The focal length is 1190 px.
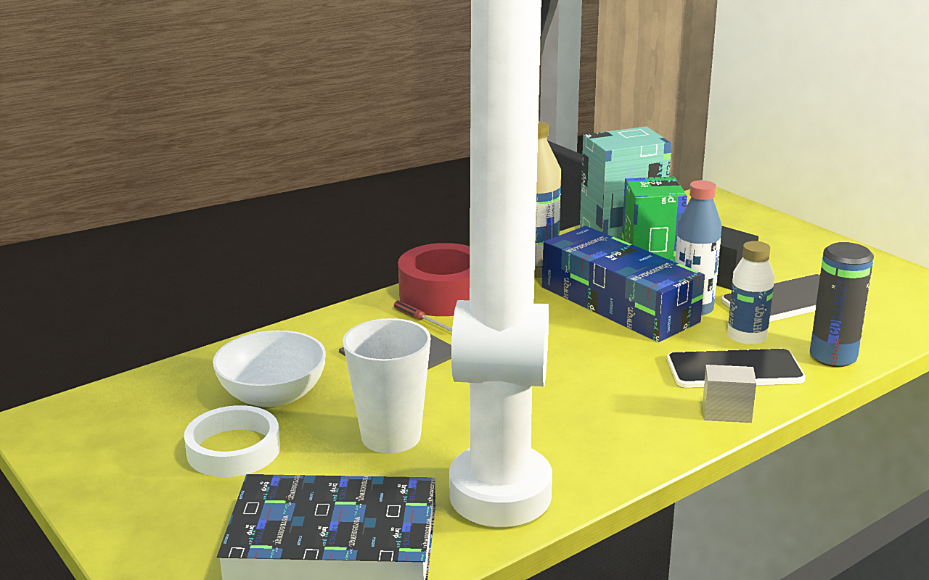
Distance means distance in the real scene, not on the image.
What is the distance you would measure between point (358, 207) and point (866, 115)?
282.9cm

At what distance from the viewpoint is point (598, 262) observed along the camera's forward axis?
1437 millimetres

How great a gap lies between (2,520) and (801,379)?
1979 mm

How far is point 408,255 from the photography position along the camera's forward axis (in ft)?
4.922

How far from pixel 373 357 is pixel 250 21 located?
10.182ft

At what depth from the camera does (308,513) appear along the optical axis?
3.444 feet

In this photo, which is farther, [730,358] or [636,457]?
[730,358]

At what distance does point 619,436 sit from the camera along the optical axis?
121.3 centimetres

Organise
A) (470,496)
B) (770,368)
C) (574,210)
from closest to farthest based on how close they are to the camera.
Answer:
(470,496)
(770,368)
(574,210)

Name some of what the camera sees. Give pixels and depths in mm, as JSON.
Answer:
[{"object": "screwdriver", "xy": [416, 313], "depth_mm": 1442}, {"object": "box", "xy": [653, 214], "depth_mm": 1481}]

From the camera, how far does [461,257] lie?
59.58 inches

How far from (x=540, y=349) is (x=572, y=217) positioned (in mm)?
2148

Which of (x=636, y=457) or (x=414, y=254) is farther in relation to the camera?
(x=414, y=254)

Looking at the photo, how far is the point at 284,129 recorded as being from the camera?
4.299 meters

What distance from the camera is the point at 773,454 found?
6.206 feet

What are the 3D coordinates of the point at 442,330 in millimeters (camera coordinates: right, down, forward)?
(-27, 48, 1422)

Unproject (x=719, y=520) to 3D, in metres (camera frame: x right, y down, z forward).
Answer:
(0.438, 0.396, 2.041)

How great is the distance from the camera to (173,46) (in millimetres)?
3990
